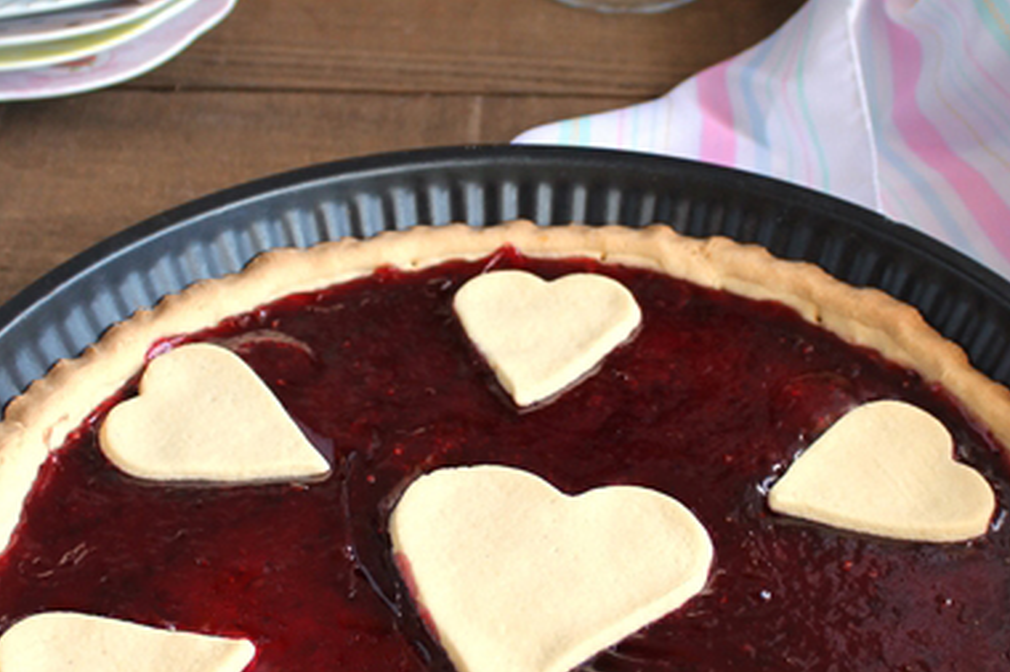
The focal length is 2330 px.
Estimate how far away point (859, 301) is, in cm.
58.8
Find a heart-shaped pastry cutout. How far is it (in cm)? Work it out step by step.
Position in the image: (540, 572)
Opposite edges: (407, 577), (708, 564)
Size in the image = √((708 - 407)² + (577 - 564)²) = 301 px
Physical size ≈ 6.6 cm
Distance from the camera = focal length · physical size / size in the image = 2330 · 6.6 / 301 = 51.1 cm
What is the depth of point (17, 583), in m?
0.518
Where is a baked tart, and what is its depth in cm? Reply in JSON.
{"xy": [532, 649], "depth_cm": 49.8}
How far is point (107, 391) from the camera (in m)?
0.567
